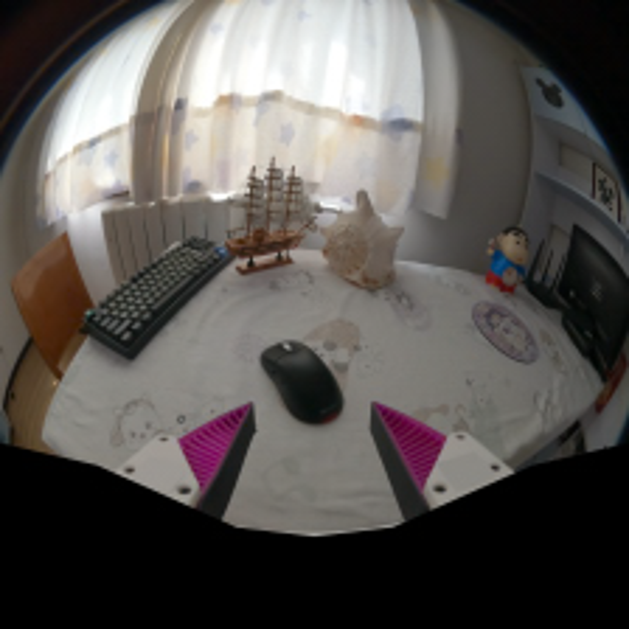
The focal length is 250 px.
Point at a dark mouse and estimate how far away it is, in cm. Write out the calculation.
Pixel: (310, 388)
Edges: (282, 394), (326, 369)
Size in the image = √((326 − 282)² + (394 − 369)²) = 51 px
Physical size ≈ 5.7 cm
Distance from the camera = focal length × physical size ÷ size in the image = 250 × 5.7 ÷ 51 = 27.9 cm
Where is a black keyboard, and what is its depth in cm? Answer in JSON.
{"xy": [136, 310], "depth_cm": 30.3}
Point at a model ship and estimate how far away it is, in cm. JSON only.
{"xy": [279, 214], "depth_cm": 46.3}
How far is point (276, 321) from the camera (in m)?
0.386
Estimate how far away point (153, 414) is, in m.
0.218
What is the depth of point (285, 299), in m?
0.438
